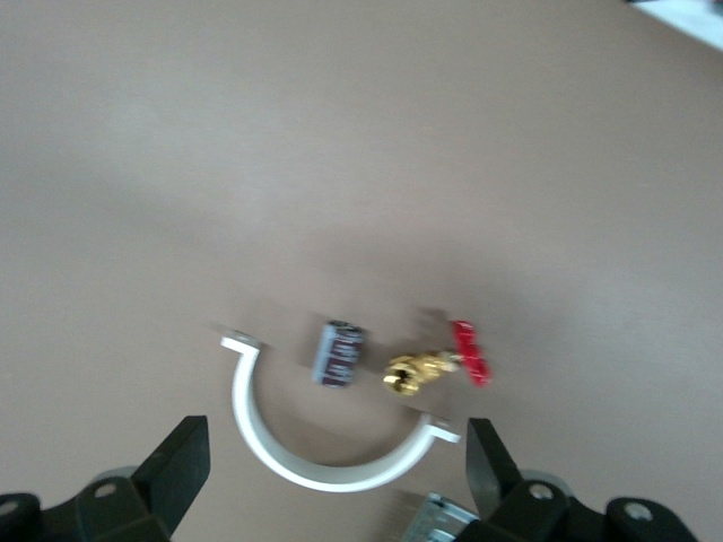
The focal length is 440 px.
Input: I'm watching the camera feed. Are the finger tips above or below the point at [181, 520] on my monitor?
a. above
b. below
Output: a
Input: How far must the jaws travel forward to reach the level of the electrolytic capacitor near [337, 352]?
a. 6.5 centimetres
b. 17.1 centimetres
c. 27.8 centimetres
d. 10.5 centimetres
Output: b
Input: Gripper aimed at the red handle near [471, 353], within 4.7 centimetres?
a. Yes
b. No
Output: b
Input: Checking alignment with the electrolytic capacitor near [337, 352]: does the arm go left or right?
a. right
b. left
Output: b
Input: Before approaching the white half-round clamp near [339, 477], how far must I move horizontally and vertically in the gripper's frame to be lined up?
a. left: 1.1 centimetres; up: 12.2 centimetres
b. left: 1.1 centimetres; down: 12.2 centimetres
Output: b
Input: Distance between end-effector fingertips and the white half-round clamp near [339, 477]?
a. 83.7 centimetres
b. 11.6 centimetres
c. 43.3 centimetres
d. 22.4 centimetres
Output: d
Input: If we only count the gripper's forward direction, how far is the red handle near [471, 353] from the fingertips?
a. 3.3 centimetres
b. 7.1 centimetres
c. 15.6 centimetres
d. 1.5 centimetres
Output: c
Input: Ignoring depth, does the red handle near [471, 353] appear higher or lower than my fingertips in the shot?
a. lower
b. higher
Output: b
